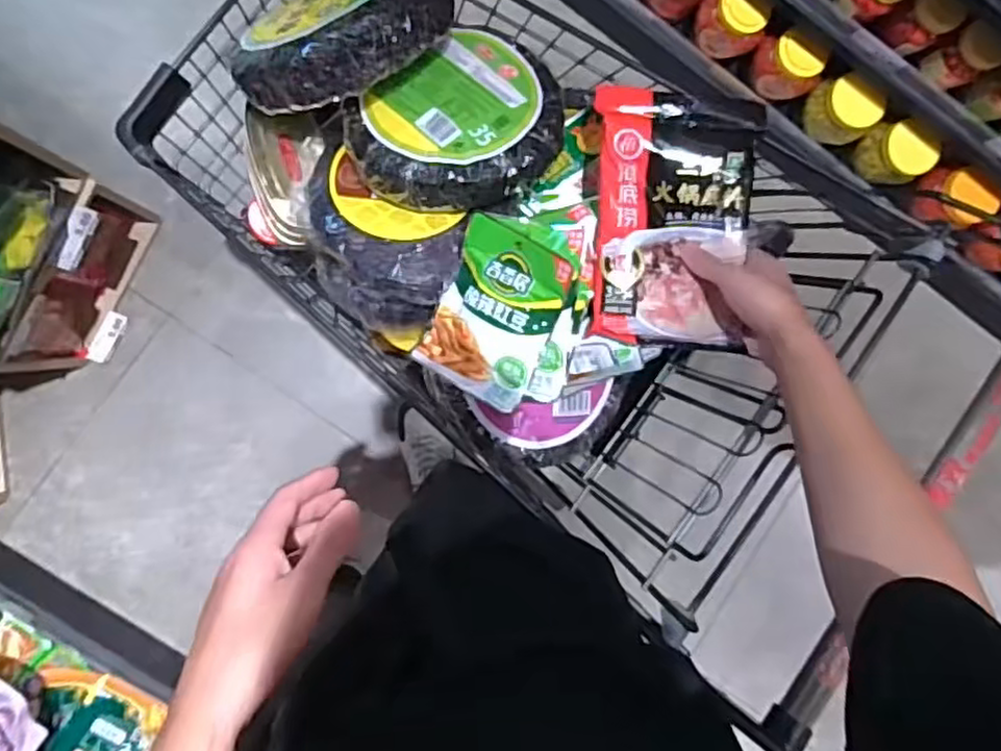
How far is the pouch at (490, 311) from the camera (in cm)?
62.6
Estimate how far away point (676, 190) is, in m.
0.608
